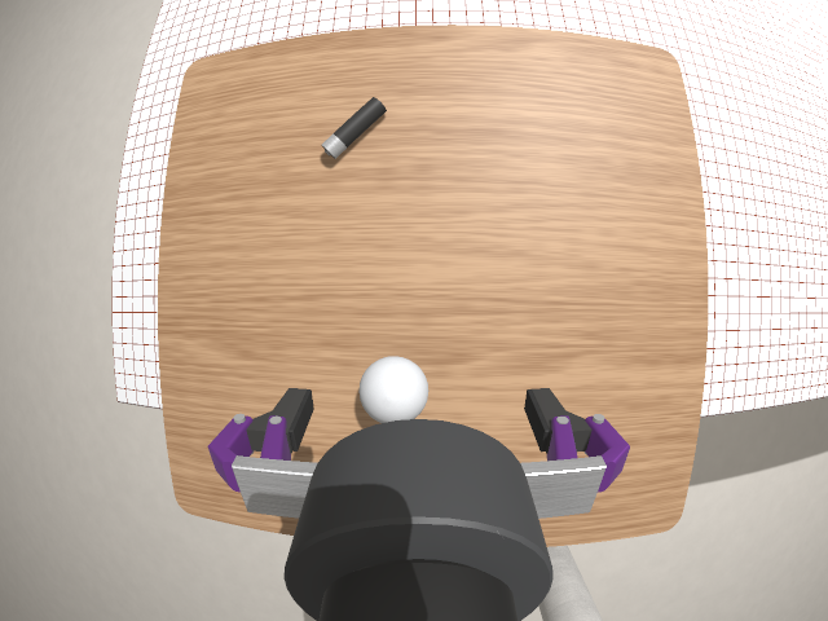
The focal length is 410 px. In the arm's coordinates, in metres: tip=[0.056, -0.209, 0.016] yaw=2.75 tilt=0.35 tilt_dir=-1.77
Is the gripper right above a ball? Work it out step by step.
Ball: at (393, 390)
Spot straight below the gripper: (429, 366)
Offset right in the picture ≈ -0.018 m
Offset up in the picture ≈ -0.007 m
Picture right, in the arm's axes = (cos(yaw), sin(yaw)) = (cos(2.75), sin(2.75)) = (-0.924, 0.382)
Picture up, in the arm's axes = (-sin(yaw), cos(yaw)) = (-0.382, -0.924)
Move = offset right × picture right + offset up × picture up = -0.018 × (-0.924, 0.382) + (-0.007) × (-0.382, -0.924) = (0.019, 0.000) m
New position = tip + move = (0.056, -0.209) + (0.019, 0.000) = (0.075, -0.209) m
Distance to move = √(0.019² + 0.000²) = 0.019 m
Lined up (within 0.02 m)? 0.019 < 0.02, so yes
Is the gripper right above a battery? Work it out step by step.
Battery: at (353, 127)
Spot straight below the gripper: (429, 366)
Offset right in the picture ≈ -0.049 m
Offset up in the picture ≈ 0.160 m
Picture right, in the arm's axes = (cos(yaw), sin(yaw)) = (cos(2.75), sin(2.75)) = (-0.924, 0.382)
Picture up, in the arm's axes = (-sin(yaw), cos(yaw)) = (-0.382, -0.924)
Move = offset right × picture right + offset up × picture up = -0.049 × (-0.924, 0.382) + 0.160 × (-0.382, -0.924) = (-0.016, -0.167) m
New position = tip + move = (0.056, -0.209) + (-0.016, -0.167) = (0.040, -0.376) m
Distance to move = √((-0.016)² + (-0.167)²) = 0.168 m
Lined up (within 0.02 m)? 0.168 ≥ 0.02, so no
